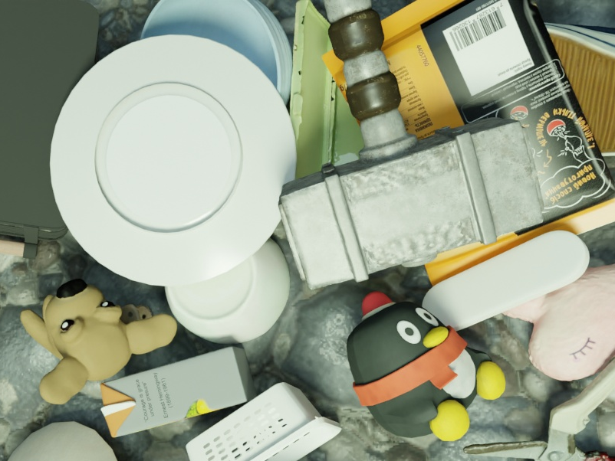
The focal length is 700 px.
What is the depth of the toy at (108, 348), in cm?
62.8
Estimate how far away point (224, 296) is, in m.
0.599
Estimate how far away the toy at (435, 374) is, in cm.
56.4
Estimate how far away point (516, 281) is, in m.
0.562
